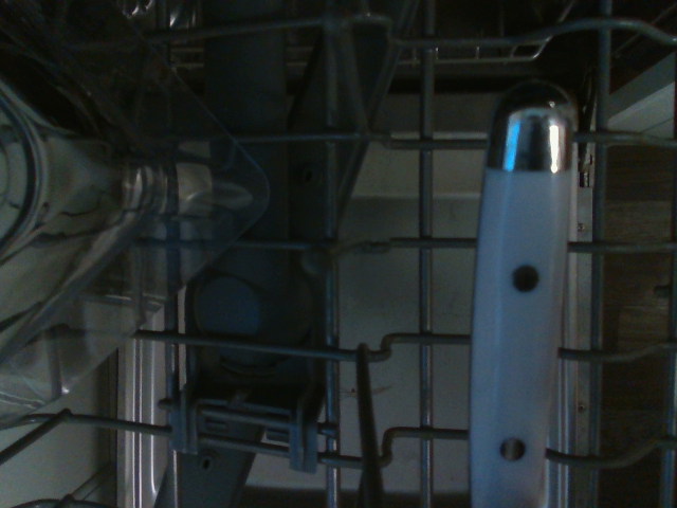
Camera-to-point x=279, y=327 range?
20.2 cm.
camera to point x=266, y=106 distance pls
19.2 cm.
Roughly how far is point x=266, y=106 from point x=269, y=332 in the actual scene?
7.0 cm.
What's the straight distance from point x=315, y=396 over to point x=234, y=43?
11.0 cm.
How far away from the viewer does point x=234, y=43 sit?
19.0 cm.
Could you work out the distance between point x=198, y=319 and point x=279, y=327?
2.6 cm.
